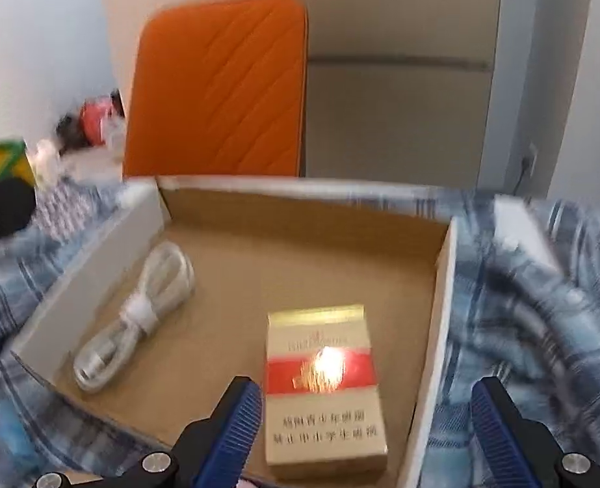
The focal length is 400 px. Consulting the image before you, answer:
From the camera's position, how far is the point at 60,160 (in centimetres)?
255.3

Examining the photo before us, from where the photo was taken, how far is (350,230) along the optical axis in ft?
0.904

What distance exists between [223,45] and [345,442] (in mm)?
545

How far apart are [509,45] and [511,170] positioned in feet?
1.609

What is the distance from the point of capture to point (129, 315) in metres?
0.237

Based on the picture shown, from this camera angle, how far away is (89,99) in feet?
9.282

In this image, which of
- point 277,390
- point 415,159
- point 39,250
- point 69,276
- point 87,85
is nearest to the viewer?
point 277,390

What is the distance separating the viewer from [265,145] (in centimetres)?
54.0

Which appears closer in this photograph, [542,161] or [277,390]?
[277,390]

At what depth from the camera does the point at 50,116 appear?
256.9 cm

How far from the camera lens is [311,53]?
88.1 cm

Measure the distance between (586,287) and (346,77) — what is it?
31.51 inches

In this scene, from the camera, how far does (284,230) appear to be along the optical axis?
29.7cm

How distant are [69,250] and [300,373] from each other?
270mm

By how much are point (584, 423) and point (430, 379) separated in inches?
3.47

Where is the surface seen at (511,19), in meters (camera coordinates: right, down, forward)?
(0.696, -0.819, 1.101)

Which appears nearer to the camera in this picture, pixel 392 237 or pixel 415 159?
pixel 392 237

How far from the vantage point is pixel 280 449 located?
0.525 ft

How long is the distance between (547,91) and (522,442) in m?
1.276

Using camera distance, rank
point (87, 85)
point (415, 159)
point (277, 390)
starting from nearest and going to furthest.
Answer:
point (277, 390) < point (415, 159) < point (87, 85)

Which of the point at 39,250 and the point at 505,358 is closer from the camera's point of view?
the point at 505,358

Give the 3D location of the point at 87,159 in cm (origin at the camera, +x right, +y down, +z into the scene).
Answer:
(-148.6, -59.7, 244.7)

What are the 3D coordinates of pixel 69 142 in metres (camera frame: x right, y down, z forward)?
(-1.772, -0.789, 2.600)
